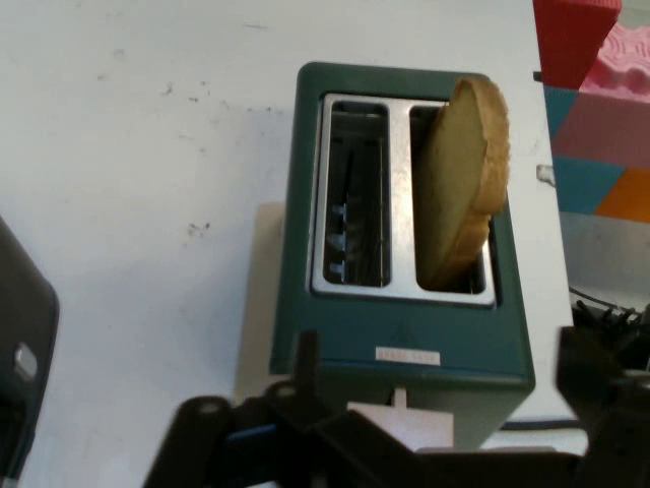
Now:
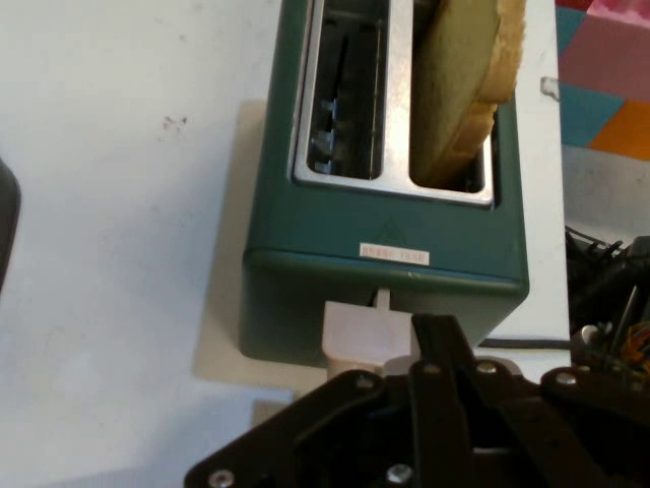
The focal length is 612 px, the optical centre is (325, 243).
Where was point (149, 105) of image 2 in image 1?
[175, 213]
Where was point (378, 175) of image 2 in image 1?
[388, 282]
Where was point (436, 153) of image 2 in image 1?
[440, 256]
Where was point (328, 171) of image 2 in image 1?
[342, 273]
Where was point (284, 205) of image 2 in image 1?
[305, 316]
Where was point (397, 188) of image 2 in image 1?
[406, 293]
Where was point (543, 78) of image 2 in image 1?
[539, 166]
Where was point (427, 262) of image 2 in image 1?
[438, 362]
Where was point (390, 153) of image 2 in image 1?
[398, 261]
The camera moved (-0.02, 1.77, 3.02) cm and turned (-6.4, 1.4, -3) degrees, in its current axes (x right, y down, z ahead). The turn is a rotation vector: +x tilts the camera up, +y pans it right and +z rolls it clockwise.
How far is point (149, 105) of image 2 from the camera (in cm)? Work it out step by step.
Same point in image 1: (175, 213)
Lens distortion: small
Corrected for the turn = (175, 213) rotated by (6.4, -1.4, 3) degrees = (161, 135)
Shift in y = 135 - 105 = 30 px
Pixels from centre = 135 - 243 = -108 px
Depth = (focal length * move down - pixels from centre * move ahead) / shift = (612 * 1.77 - (-108) * 3.02) / 30 = (1083.24 - (-326.16)) / 30 = 1409.4 / 30 = 47.0 cm
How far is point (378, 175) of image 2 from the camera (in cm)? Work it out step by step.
Same point in image 1: (388, 282)
Lens distortion: small
Corrected for the turn = (388, 282) rotated by (6.4, -1.4, 3) degrees = (373, 216)
Shift in y = 216 - 175 = 41 px
Pixels from centre = 216 - 243 = -27 px
Depth = (focal length * move down - pixels from centre * move ahead) / shift = (612 * 1.77 - (-27) * 3.02) / 41 = (1083.24 - (-81.54)) / 41 = 1164.78 / 41 = 28.4 cm
